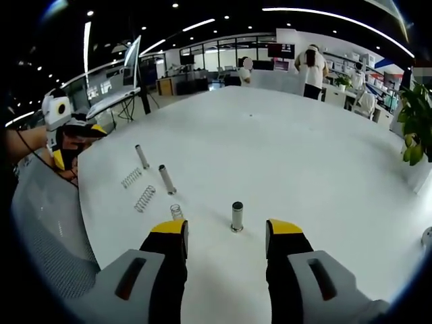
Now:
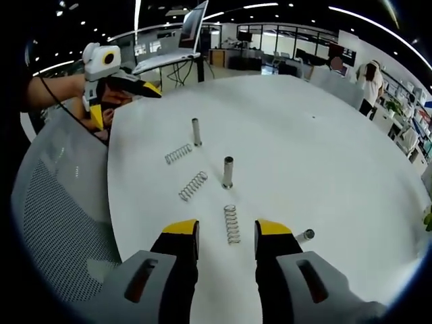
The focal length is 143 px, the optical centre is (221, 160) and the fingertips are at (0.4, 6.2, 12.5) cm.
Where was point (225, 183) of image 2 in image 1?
[170, 190]
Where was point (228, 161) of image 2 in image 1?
[161, 169]
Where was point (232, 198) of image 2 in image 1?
[177, 201]
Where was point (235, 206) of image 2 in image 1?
[179, 206]
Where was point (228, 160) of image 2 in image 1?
[161, 168]
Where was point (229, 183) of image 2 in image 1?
[172, 190]
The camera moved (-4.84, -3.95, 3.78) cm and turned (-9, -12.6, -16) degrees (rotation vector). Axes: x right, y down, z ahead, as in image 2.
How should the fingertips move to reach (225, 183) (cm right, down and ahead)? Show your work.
Match in image 1: (170, 190)
Lens distortion: small
Without the rotation = (170, 190) rotated by (9, 12.6, 16) degrees = (201, 156)
Disparity in y = 156 - 183 = -27 px
Pixels from centre = 156 - 160 = -4 px
Depth = (focal length * move down - pixels from centre * move ahead) / disparity = (143 * (-3.95) - (-4) * 3.78) / (-27) = (-564.85 - (-15.12)) / (-27) = -549.73 / (-27) = 20.4 cm
Right of the camera = (x - centre x) * depth / focal length = (225 - 221) * 20.4 / 143 = 0.6 cm
Down from the camera = (y - centre y) * depth / focal length = (183 - 160) * 20.4 / 143 = 3.3 cm
Offset = (right, down, depth) - fingertips = (0.6, 3.3, 20.4) - (0.4, 6.2, 12.5) = (0.2, -2.9, 7.9) cm
Between the fingers? no
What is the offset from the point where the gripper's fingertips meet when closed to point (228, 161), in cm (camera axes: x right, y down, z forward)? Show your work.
Match in image 1: (161, 169)
Lens distortion: too large to triangulate
Depth by eye: about 17.6 cm
Right of the camera = (x - centre x) * depth / focal length = (228 - 221) * 17.6 / 143 = 0.9 cm
Down from the camera = (y - centre y) * depth / focal length = (161 - 160) * 17.6 / 143 = 0.1 cm
Offset = (right, down, depth) - fingertips = (0.9, 0.1, 17.6) - (0.4, 6.2, 12.5) = (0.5, -6.1, 5.1) cm
Between the fingers? no
